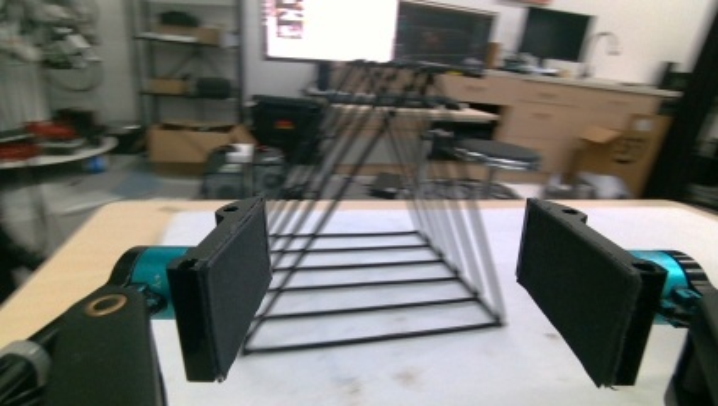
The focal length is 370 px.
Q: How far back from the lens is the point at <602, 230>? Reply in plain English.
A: From where the picture was taken, the point at <602, 230> is about 0.48 m away.
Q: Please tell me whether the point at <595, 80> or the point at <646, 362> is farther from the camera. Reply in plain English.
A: Of the point at <595, 80> and the point at <646, 362>, the one farther from the camera is the point at <595, 80>.
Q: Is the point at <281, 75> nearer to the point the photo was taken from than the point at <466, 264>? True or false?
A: false
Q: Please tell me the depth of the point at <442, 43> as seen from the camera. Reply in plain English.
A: The point at <442, 43> sits 1.88 m from the camera.
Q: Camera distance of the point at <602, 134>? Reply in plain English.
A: The camera is separated from the point at <602, 134> by 2.76 m.
